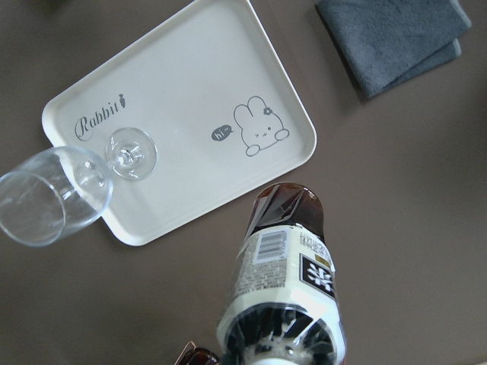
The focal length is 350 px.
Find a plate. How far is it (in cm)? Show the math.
Position in the image: (191, 91)
Edges: (134, 42), (218, 206)
Span in the image = sqrt((218 - 134)**2 + (206 - 42)**2) = 184 px
True span ~ 22.5 cm
Depth = focal length * true span / span in the image = 350 * 22.5 / 184 = 42.8 cm
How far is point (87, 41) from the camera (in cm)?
42.9
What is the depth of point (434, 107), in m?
0.404
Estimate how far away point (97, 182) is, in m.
0.321
